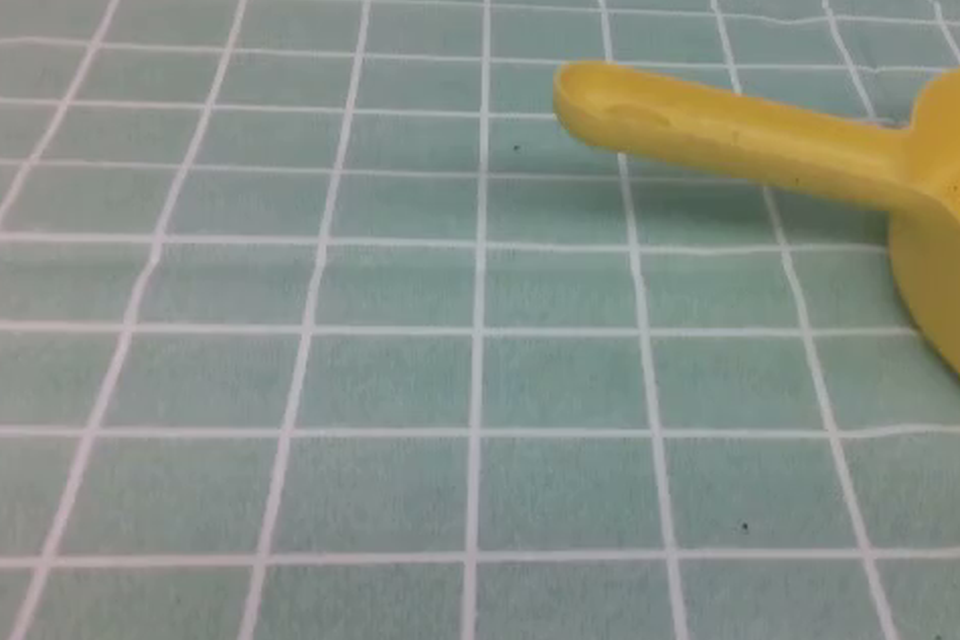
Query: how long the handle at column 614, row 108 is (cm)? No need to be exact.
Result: 10 centimetres.
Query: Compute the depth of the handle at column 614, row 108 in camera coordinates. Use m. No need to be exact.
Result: 0.34 metres.
